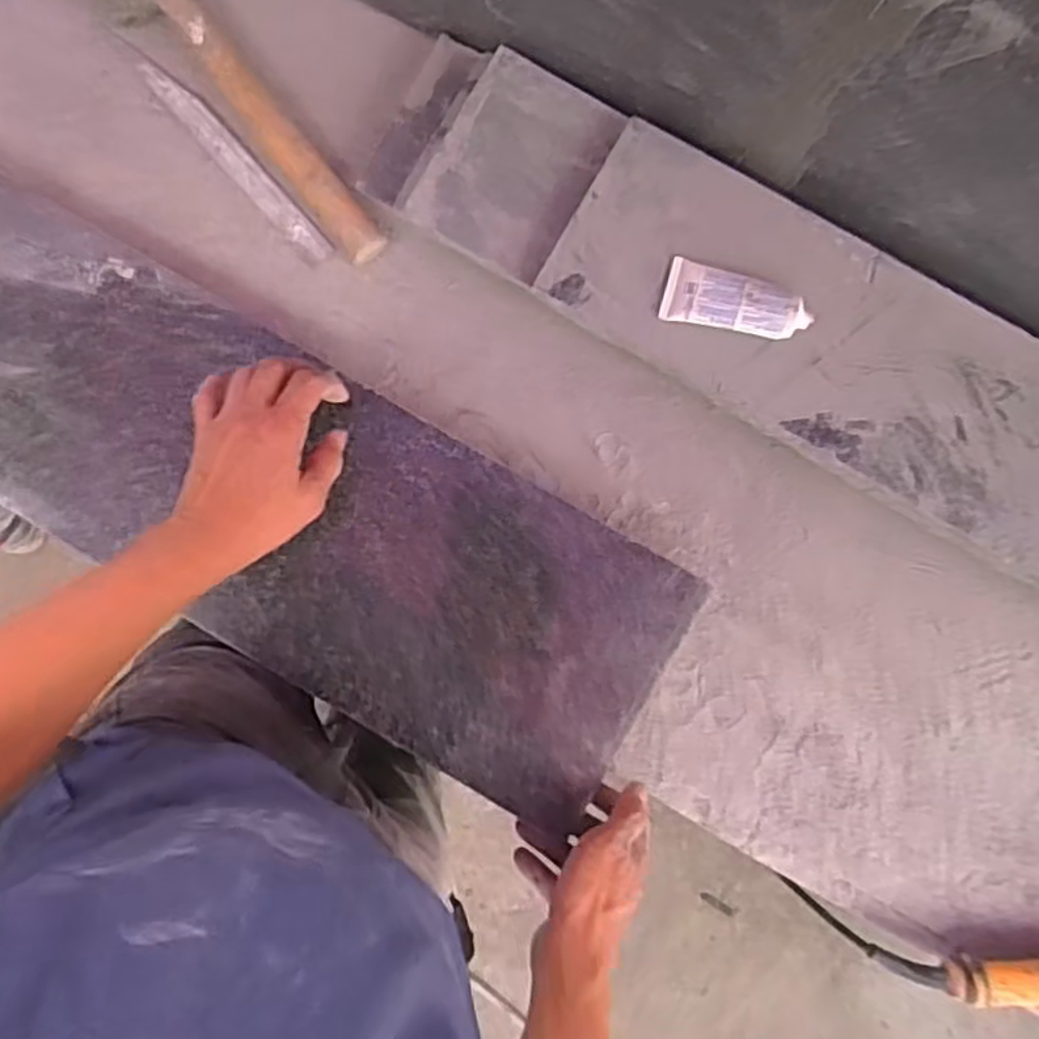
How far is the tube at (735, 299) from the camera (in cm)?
56.2
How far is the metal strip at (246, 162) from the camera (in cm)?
67.9
